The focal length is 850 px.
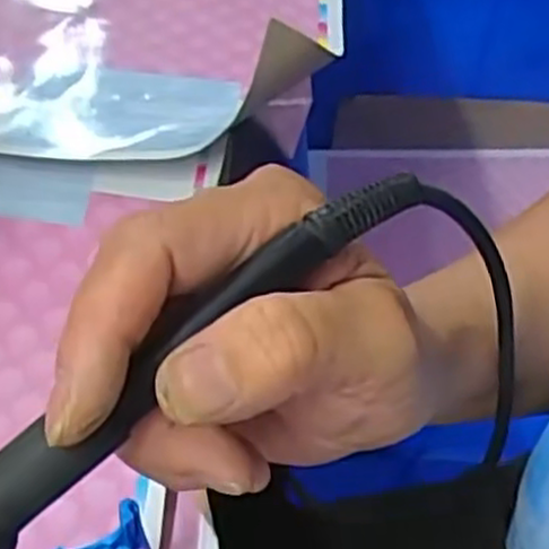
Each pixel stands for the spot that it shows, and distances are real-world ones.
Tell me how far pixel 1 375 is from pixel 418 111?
2.341 ft

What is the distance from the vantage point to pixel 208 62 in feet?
1.511

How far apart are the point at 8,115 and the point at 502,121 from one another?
2.255ft

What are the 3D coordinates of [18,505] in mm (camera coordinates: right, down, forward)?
(-57, 51, 182)

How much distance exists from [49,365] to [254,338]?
182mm

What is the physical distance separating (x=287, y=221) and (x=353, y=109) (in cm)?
76.4

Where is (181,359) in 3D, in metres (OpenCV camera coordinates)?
(-0.021, 0.019, 0.185)

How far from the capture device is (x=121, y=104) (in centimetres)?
42.2

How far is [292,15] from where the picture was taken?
1.690 ft

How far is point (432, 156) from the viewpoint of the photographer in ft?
3.301

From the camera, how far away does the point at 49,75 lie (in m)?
0.426

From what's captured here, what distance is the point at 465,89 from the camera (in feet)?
3.095

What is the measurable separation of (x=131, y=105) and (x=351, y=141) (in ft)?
1.900

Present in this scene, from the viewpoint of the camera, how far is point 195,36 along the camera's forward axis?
476 millimetres

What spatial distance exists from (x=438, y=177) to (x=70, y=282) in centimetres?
72.5

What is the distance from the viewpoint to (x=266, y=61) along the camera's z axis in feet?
1.245

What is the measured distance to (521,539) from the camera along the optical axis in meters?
0.286

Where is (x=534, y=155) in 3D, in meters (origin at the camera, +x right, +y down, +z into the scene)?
(0.298, -0.134, 1.007)

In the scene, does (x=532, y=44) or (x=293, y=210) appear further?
(x=532, y=44)
